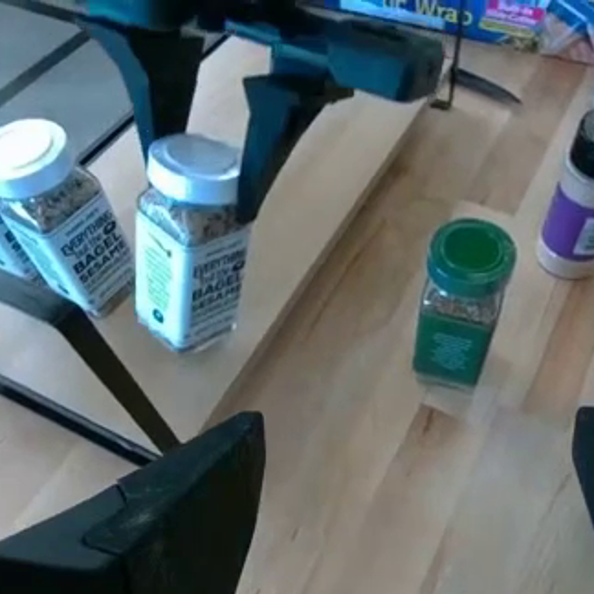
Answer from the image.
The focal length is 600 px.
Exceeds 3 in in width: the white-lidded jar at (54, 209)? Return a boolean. false
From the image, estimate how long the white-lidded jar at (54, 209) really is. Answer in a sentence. In real life, the white-lidded jar at (54, 209) is about 4.3 in long.
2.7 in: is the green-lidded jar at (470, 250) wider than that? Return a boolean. false
